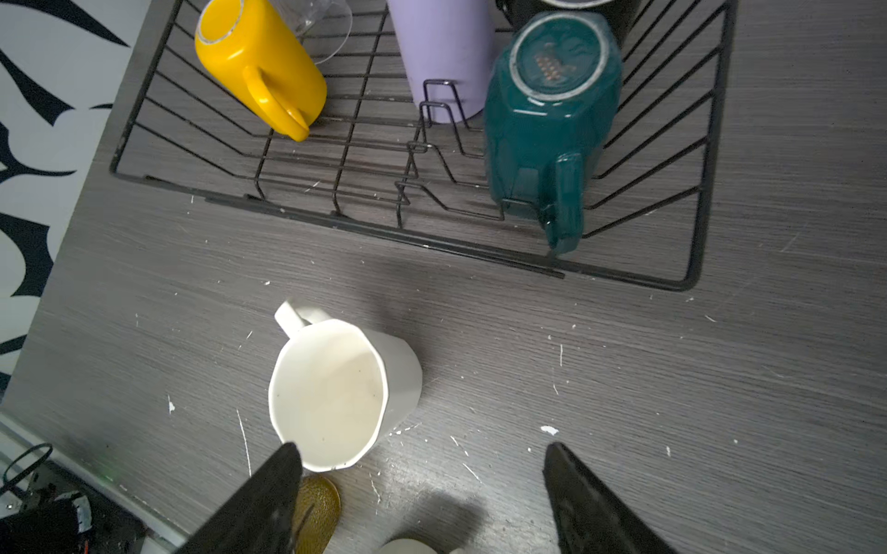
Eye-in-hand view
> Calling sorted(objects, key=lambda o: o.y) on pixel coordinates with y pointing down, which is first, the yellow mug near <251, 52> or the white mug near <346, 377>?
the yellow mug
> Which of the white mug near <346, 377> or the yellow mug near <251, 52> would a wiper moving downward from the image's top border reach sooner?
the yellow mug
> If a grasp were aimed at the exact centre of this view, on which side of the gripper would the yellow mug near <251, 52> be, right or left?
left
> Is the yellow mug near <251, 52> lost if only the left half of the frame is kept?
no
